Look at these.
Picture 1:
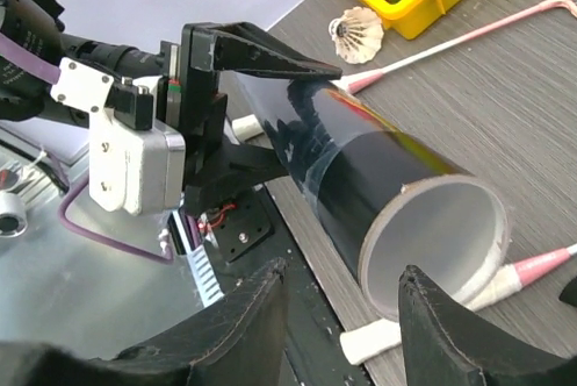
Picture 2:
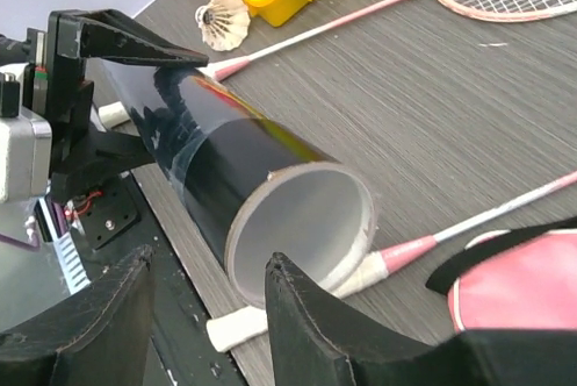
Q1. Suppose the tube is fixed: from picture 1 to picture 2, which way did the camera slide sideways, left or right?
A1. Right

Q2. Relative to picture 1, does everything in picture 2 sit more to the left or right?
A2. Left

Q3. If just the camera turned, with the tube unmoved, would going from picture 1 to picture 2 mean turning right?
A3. Yes

